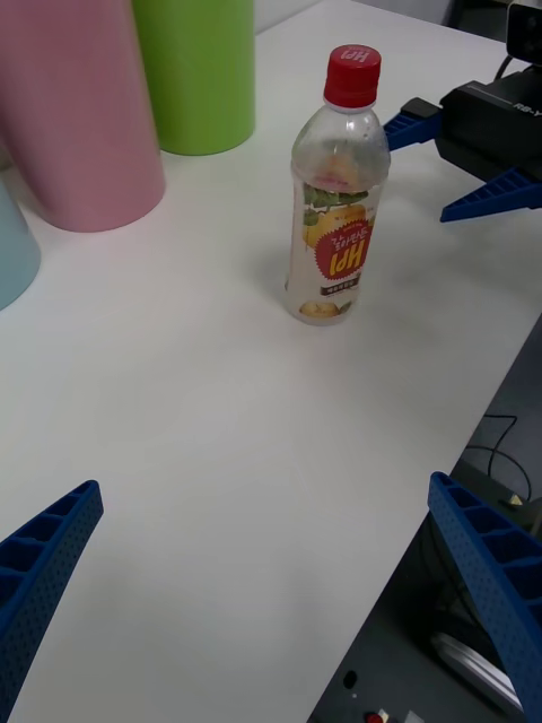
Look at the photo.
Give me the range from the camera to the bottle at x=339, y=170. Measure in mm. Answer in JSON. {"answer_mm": 278}
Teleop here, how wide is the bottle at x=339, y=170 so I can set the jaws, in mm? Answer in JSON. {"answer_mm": 59}
